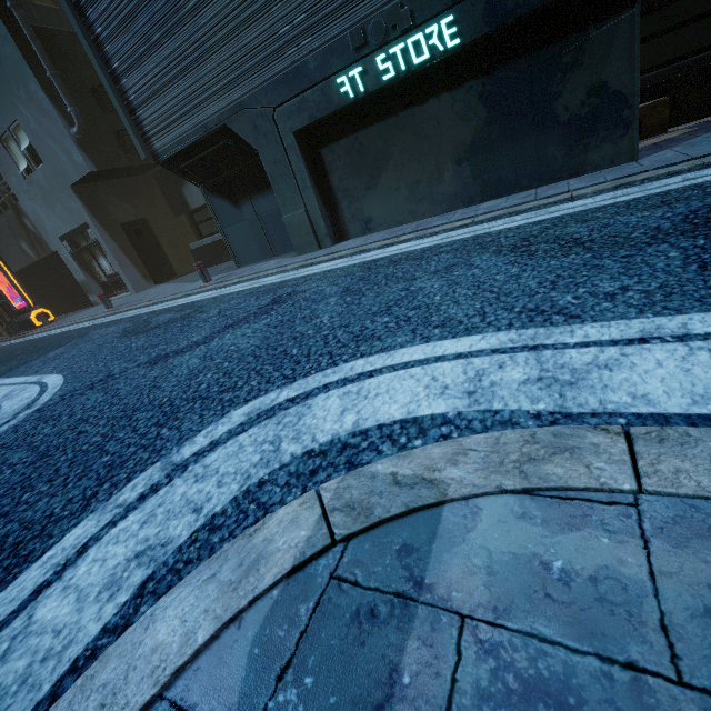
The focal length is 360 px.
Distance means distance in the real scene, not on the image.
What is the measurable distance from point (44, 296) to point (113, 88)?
1405 cm

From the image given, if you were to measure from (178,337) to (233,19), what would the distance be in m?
5.58

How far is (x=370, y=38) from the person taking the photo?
5375 millimetres

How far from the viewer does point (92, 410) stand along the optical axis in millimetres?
3346

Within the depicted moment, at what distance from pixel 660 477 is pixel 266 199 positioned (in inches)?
356

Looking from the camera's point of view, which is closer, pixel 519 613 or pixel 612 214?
pixel 519 613

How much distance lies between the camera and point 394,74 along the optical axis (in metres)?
5.50

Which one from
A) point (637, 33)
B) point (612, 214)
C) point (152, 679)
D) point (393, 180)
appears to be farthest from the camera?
point (393, 180)

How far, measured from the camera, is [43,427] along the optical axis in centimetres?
338

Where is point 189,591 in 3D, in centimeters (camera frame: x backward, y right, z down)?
(-123, -57, 81)

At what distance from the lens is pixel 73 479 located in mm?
2270

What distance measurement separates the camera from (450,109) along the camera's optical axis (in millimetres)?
5645

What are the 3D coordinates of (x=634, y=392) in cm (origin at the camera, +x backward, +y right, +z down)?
(-142, 111, 15)

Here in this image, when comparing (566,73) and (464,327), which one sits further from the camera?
(566,73)

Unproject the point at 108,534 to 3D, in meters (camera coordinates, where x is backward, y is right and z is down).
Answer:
(-1.67, -1.16, 0.85)

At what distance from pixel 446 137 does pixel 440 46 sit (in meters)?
1.17

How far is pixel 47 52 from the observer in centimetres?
1067

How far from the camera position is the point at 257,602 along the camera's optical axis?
1138 millimetres

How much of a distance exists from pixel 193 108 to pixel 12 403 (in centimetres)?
630

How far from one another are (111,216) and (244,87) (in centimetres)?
979

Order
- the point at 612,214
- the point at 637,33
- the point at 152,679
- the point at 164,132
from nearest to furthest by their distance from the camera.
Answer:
the point at 152,679, the point at 612,214, the point at 637,33, the point at 164,132

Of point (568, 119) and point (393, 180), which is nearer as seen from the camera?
point (568, 119)

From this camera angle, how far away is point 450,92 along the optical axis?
5.54 metres
